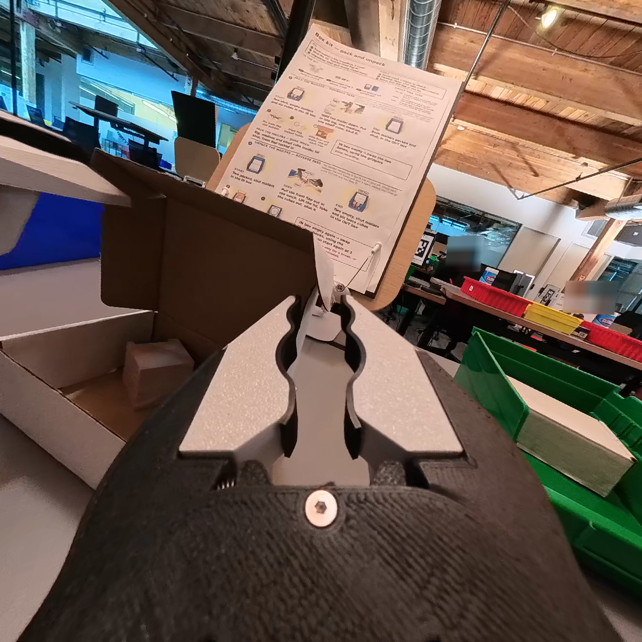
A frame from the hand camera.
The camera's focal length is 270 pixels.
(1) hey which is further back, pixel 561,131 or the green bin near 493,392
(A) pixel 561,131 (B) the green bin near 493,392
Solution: A
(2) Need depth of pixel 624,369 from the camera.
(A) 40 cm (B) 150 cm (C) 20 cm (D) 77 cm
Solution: B
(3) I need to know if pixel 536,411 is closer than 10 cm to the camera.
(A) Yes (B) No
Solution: B
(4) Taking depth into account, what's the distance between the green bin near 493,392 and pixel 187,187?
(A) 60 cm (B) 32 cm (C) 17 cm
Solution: B
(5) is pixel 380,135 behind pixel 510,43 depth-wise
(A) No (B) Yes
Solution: A
